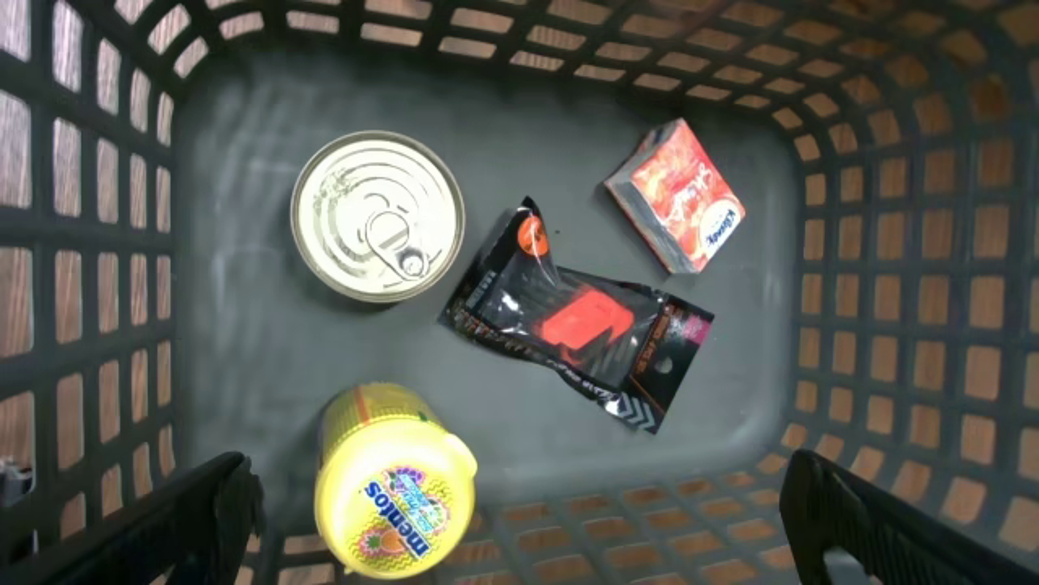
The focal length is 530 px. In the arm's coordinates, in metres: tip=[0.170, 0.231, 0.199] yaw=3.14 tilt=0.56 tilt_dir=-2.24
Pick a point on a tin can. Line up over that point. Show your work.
Tin can: at (377, 215)
Spot straight below the gripper: (386, 350)
Offset right in the picture ≈ -0.007 m
Offset up in the picture ≈ 0.065 m
Picture right, in the arm's axes = (cos(yaw), sin(yaw)) = (cos(3.14), sin(3.14)) = (-1.000, 0.002)
Picture up, in the arm's axes = (-sin(yaw), cos(yaw)) = (-0.002, -1.000)
Move = offset right × picture right + offset up × picture up = -0.007 × (-1.000, 0.002) + 0.065 × (-0.002, -1.000) = (0.007, -0.065) m
New position = tip + move = (0.170, 0.231) + (0.007, -0.065) = (0.177, 0.166) m
Length of the move = √(0.007² + (-0.065)²) = 0.065 m
Lined up before moving (within 0.02 m)? 0.065 ≥ 0.02, so no
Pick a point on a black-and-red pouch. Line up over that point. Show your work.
Black-and-red pouch: at (578, 317)
Spot straight below the gripper: (386, 350)
Offset right in the picture ≈ 0.099 m
Offset up in the picture ≈ 0.016 m
Picture right, in the arm's axes = (cos(yaw), sin(yaw)) = (cos(3.14), sin(3.14)) = (-1.000, 0.002)
Picture up, in the arm's axes = (-sin(yaw), cos(yaw)) = (-0.002, -1.000)
Move = offset right × picture right + offset up × picture up = 0.099 × (-1.000, 0.002) + 0.016 × (-0.002, -1.000) = (-0.099, -0.016) m
New position = tip + move = (0.170, 0.231) + (-0.099, -0.016) = (0.071, 0.215) m
Length of the move = √((-0.099)² + (-0.016)²) = 0.100 m
Lined up before moving (within 0.02 m)? 0.100 ≥ 0.02, so no
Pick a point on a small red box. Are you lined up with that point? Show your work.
Small red box: at (682, 194)
Spot straight below the gripper: (386, 350)
Offset right in the picture ≈ 0.155 m
Offset up in the picture ≈ 0.084 m
Picture right, in the arm's axes = (cos(yaw), sin(yaw)) = (cos(3.14), sin(3.14)) = (-1.000, 0.002)
Picture up, in the arm's axes = (-sin(yaw), cos(yaw)) = (-0.002, -1.000)
Move = offset right × picture right + offset up × picture up = 0.155 × (-1.000, 0.002) + 0.084 × (-0.002, -1.000) = (-0.155, -0.084) m
New position = tip + move = (0.170, 0.231) + (-0.155, -0.084) = (0.015, 0.147) m
Length of the move = √((-0.155)² + (-0.084)²) = 0.176 m
Lined up (within 0.02 m)? 0.176 ≥ 0.02, so no
